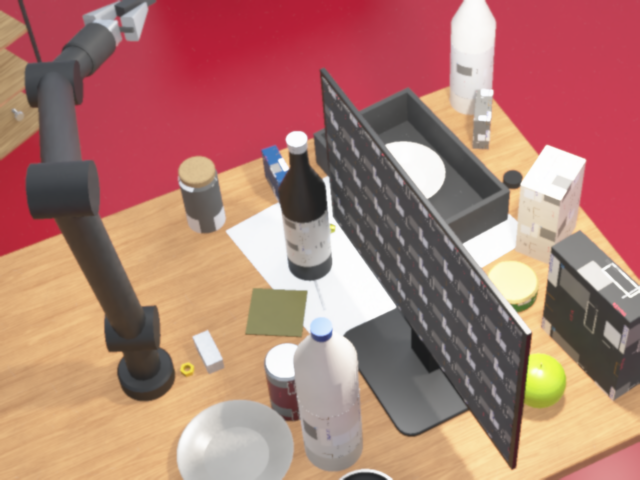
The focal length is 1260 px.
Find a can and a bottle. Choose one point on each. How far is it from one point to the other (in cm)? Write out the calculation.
Can: at (516, 284), depth ≈ 202.1 cm
Bottle: at (328, 397), depth ≈ 171.1 cm
Difference across the image ≈ 33.4 cm
Depth difference = 202.1 - 171.1 = 31.0 cm
Total distance = √(difference across the image² + depth difference²) = √(33.4² + 31.0²) = 45.6 cm
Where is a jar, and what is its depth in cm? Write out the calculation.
Location: (201, 195)
Edges: (183, 198), (220, 191)
Size in pixels = √((220 - 183)² + (198 - 191)²) = 38 px
True size ≈ 6.3 cm
Distance from the camera = focal length × true size / size in pixels = 1260 × 6.3 / 38 = 208.9 cm
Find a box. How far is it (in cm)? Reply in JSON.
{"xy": [594, 313], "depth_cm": 183.2}
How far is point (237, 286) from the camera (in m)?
2.10
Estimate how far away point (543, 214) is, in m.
2.00
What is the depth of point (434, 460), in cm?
187.1
